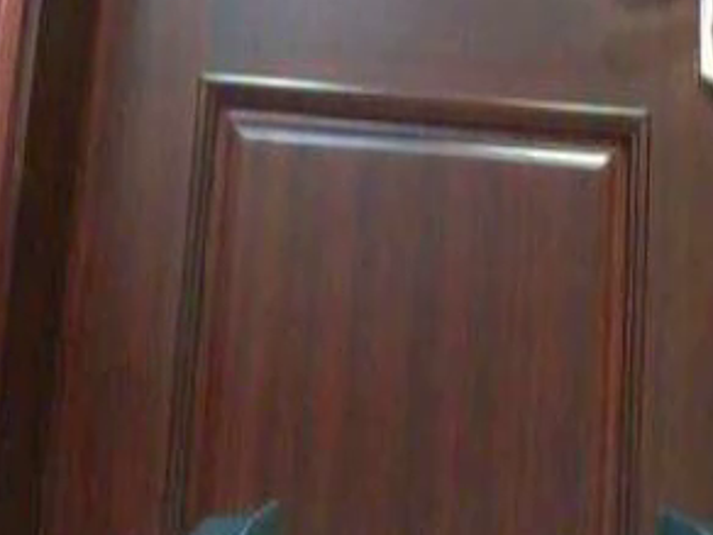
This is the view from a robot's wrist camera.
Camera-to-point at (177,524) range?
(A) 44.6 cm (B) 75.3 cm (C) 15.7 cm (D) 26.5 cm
(B) 75.3 cm

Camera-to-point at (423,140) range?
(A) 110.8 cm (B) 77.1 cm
(B) 77.1 cm

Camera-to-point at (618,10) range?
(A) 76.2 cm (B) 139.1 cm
(A) 76.2 cm

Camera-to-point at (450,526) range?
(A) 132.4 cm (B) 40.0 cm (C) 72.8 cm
(C) 72.8 cm

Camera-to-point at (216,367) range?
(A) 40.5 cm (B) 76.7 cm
(B) 76.7 cm

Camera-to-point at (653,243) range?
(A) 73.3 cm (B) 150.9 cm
(A) 73.3 cm

